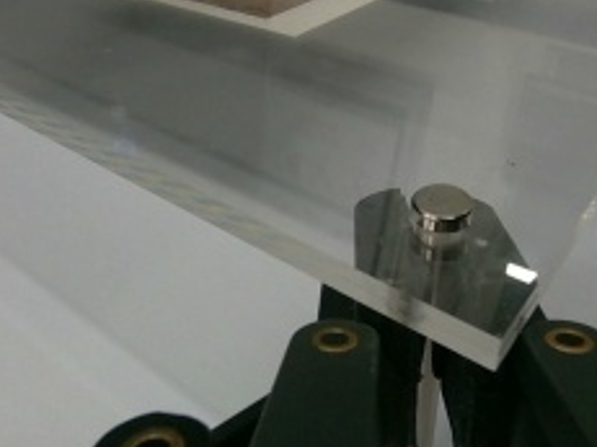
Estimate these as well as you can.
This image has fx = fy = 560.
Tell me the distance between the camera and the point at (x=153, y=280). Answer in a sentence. The camera depth at the point at (x=153, y=280) is 6 inches.
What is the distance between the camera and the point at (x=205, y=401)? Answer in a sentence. The point at (x=205, y=401) appears at a camera distance of 5 inches.
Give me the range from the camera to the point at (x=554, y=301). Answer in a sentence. The range from the camera to the point at (x=554, y=301) is 5 inches.
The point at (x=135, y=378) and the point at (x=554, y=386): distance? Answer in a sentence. Measured in 3D, the distance from the point at (x=135, y=378) to the point at (x=554, y=386) is 4 inches.
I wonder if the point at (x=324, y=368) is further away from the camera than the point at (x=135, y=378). nope
